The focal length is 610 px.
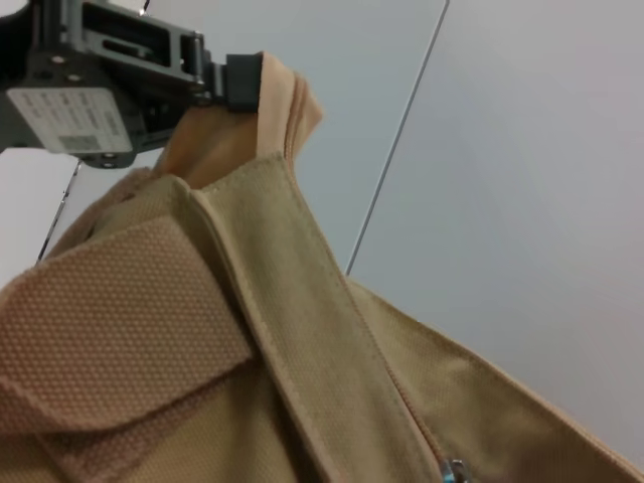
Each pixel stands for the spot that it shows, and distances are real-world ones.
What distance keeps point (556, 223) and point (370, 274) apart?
0.455 ft

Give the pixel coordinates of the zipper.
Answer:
(422, 436)

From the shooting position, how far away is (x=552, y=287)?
0.413 metres

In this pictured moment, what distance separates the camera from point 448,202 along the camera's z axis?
463 millimetres

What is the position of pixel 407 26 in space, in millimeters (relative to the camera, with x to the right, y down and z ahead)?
(67, -185, 523)

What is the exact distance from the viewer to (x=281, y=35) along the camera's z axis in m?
0.573

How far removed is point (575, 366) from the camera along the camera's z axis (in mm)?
391

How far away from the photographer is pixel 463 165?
46.7 cm

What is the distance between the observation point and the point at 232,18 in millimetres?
601

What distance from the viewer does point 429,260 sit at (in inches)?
17.90

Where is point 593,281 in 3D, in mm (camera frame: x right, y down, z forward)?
(174, 25, 405)

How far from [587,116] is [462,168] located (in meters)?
0.093

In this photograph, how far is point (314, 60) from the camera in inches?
21.70

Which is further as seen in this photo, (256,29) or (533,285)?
(256,29)

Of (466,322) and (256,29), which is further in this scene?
(256,29)

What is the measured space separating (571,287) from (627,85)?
15.2 centimetres

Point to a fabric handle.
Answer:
(112, 303)

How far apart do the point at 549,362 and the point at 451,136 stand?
7.34 inches
